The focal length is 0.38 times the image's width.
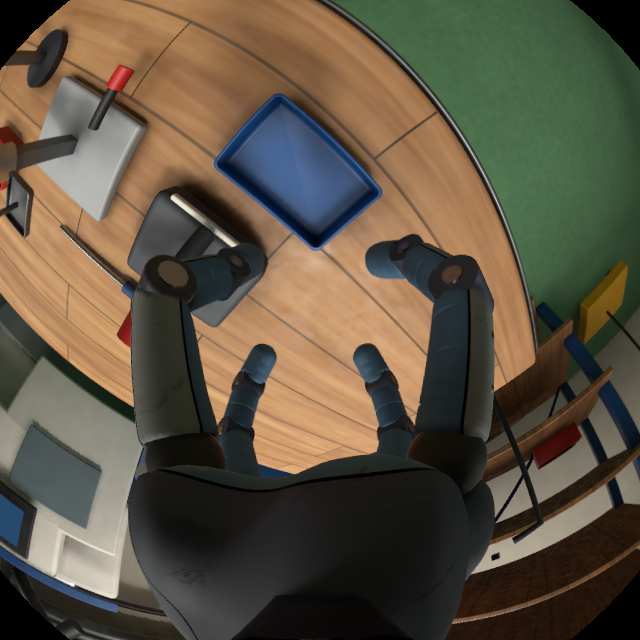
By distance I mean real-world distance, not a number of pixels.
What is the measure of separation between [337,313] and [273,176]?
206mm

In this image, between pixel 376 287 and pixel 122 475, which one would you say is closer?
pixel 376 287

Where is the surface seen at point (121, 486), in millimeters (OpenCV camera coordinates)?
(-1750, 1468, 1285)

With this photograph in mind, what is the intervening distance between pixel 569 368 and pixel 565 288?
6.098ft

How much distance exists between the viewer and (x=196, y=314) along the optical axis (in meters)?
0.288

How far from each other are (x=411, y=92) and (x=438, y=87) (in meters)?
1.030

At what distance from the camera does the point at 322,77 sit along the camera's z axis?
165 millimetres

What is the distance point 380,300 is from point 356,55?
12.68 inches

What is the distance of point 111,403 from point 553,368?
4204mm

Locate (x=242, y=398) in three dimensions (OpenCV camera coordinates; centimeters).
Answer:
(-4.5, 4.6, 13.2)

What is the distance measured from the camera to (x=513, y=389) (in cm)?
142.2

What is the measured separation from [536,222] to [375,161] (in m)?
1.577

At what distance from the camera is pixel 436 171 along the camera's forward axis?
230 millimetres

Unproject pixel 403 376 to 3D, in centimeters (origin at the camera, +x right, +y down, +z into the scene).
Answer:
(16.4, 11.1, 45.4)

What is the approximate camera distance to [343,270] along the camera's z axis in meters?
0.313

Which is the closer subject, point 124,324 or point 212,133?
point 124,324

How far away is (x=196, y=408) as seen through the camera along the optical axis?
4.5 centimetres

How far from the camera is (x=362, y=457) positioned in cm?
3.4

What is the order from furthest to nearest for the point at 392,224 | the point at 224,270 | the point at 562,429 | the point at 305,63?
the point at 562,429
the point at 392,224
the point at 305,63
the point at 224,270

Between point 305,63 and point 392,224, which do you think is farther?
point 392,224

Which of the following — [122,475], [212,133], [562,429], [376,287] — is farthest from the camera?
[122,475]

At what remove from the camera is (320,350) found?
401 millimetres

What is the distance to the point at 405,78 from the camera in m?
0.161
